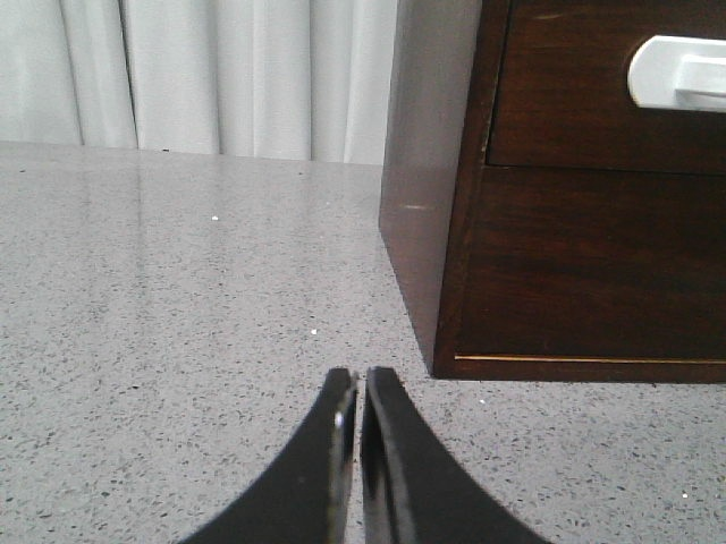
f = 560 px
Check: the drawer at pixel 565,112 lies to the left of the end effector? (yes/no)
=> No.
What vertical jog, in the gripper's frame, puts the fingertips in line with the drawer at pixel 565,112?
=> Up by 4.1 cm.
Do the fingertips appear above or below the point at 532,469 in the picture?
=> Above.
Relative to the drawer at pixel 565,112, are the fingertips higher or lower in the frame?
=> Lower.
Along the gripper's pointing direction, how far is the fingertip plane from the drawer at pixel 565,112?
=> 15.9 cm.
